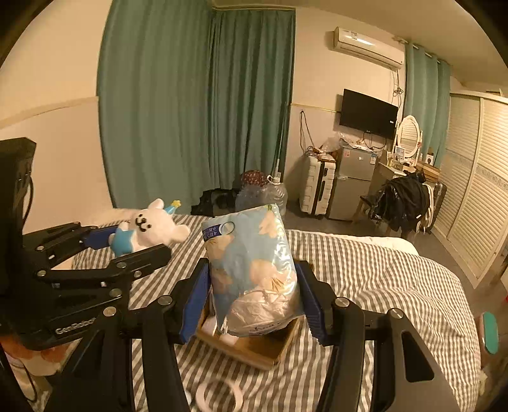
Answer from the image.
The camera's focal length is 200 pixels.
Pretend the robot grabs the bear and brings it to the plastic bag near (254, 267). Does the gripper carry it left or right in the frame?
right

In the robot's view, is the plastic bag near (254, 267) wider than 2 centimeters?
yes

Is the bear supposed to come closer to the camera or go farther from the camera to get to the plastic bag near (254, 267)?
closer

